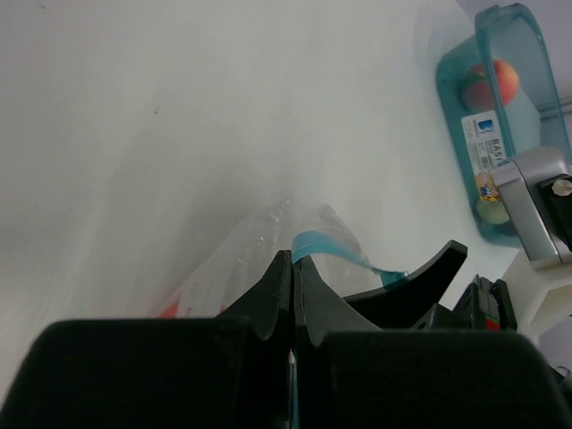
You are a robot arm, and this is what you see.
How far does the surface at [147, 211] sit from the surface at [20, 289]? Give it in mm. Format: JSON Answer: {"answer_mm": 82}
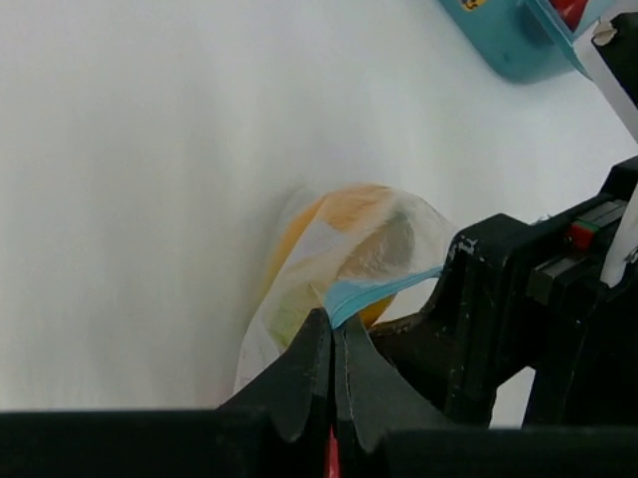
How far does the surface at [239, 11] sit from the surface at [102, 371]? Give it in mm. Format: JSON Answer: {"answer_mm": 232}
